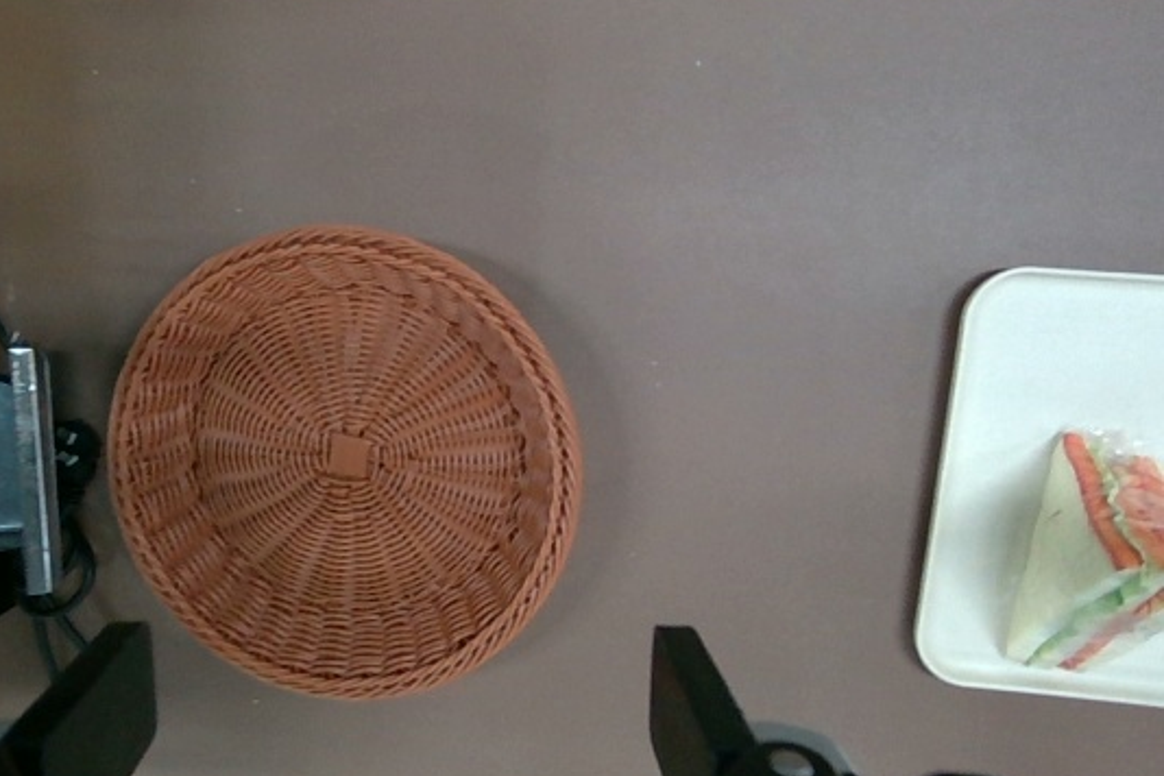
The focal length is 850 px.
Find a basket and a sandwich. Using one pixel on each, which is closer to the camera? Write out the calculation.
Basket: at (347, 461), depth ≈ 54.4 cm
Sandwich: at (1088, 600), depth ≈ 48.7 cm
Comparison: 48.7 < 54.4
Answer: sandwich
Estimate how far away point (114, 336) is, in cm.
56.9
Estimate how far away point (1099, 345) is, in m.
0.50
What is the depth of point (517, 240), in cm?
53.2
